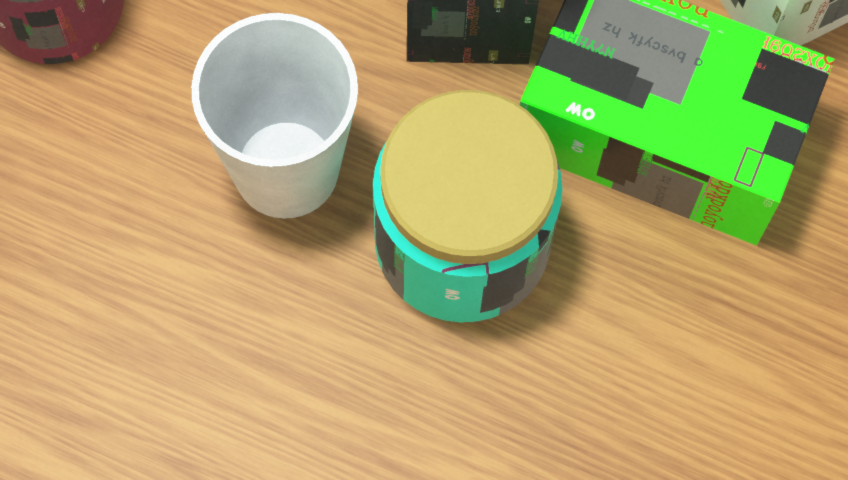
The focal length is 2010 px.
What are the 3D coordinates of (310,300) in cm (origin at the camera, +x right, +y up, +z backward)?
(-5.3, -2.8, -94.5)

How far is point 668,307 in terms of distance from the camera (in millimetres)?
946

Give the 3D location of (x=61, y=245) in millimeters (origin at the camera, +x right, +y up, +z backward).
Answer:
(-172, -3, -952)

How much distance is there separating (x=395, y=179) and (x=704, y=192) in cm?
15.4

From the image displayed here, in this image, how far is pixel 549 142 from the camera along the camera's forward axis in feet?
2.854

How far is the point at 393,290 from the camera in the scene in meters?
0.947

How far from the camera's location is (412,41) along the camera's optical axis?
3.154ft

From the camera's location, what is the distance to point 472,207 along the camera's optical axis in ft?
2.817

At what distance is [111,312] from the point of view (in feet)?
3.089

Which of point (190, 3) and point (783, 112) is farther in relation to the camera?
point (190, 3)

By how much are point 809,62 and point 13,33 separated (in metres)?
0.371

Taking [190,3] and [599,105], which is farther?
[190,3]

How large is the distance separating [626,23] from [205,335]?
0.798 feet

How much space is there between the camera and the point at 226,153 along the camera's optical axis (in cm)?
86.5

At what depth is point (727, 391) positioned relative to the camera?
933 mm

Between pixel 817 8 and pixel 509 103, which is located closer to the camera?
pixel 509 103

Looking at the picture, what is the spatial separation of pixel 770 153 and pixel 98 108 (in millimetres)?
323
